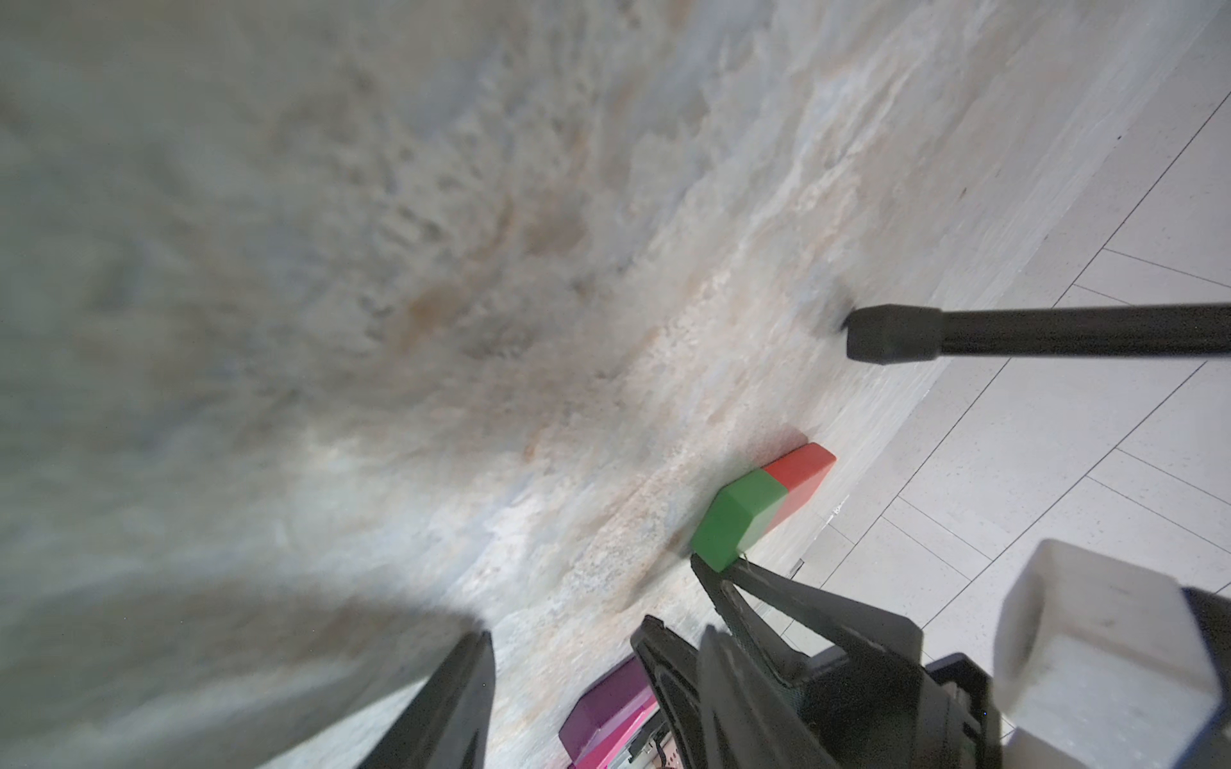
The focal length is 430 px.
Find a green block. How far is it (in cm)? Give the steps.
Position in the image: (741, 511)
Edge pixels: (704, 560), (770, 475)
Apparent span = √((770 − 704)² + (560 − 475)²) = 108 px
Actual span ≈ 4.1 cm
Distance = focal length × actual span / apparent span = 430 × 4.1 / 108 = 16.3 cm
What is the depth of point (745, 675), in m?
0.075
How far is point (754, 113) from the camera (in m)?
0.063
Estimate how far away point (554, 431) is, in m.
0.073
